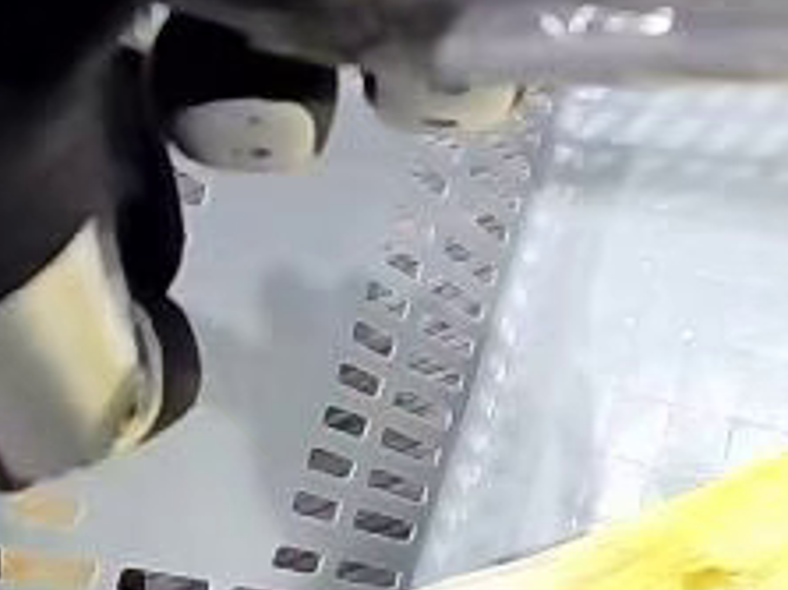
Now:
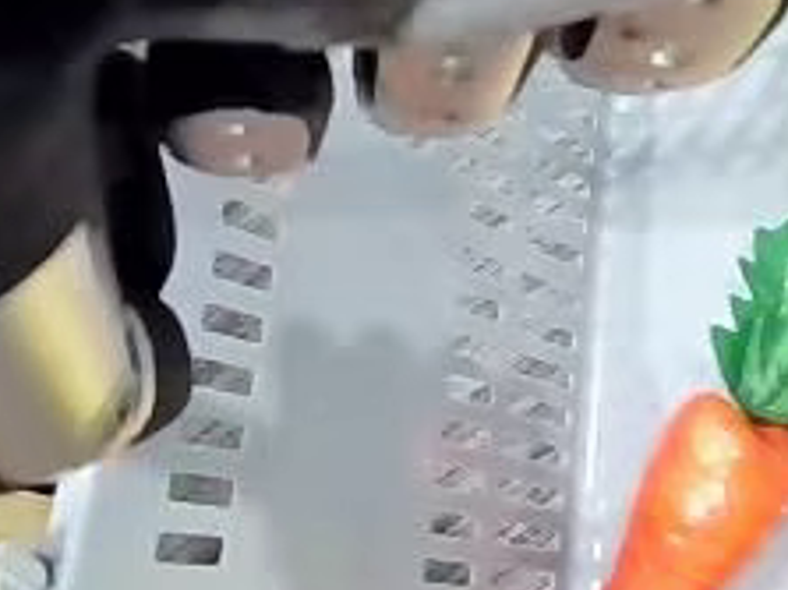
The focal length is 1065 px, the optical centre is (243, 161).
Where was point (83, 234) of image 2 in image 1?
on the gripper
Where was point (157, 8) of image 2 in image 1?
on the gripper
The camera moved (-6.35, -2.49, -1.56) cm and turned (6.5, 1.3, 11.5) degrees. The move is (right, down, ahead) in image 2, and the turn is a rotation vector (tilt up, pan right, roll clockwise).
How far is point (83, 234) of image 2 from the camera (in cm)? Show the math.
In image 1: it moves with the camera, so can't triangulate
Estimated depth ≈ 7.9 cm
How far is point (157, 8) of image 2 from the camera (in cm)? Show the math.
In image 1: it moves with the camera, so can't triangulate
Estimated depth ≈ 8.3 cm
